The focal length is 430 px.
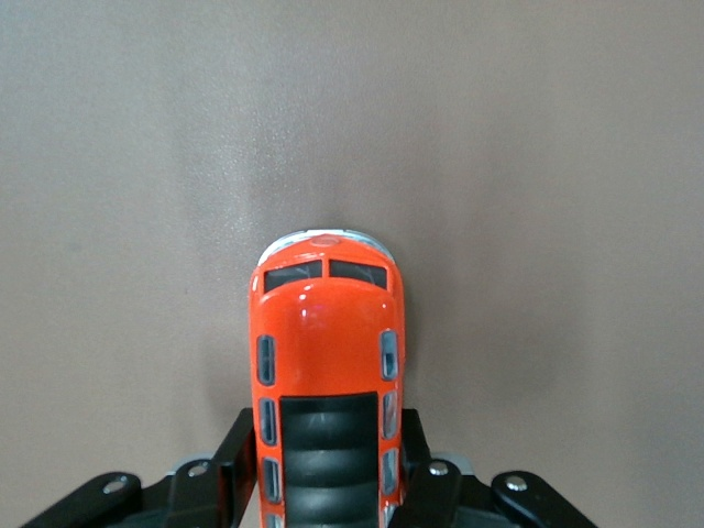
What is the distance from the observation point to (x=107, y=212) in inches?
6.25

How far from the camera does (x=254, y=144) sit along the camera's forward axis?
158mm

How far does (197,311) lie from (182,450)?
5.7cm

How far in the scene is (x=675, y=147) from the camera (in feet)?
0.54

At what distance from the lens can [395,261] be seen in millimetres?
165

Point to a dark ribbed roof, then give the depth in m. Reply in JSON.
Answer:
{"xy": [329, 457], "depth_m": 0.120}

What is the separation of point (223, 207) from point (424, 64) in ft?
0.30

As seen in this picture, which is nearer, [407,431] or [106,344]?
[407,431]

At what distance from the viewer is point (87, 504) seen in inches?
3.94

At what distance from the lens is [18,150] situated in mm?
155

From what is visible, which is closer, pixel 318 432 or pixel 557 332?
pixel 318 432

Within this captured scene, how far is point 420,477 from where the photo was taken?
11.1 centimetres

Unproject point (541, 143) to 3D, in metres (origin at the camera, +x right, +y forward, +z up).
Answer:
(0.071, 0.162, 0.048)

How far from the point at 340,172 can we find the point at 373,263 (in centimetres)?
5.0

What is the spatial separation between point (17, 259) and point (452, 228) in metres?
0.17

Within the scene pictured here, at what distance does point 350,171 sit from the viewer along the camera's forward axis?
0.16 m

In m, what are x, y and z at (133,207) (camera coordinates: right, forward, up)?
(-0.083, 0.159, 0.023)
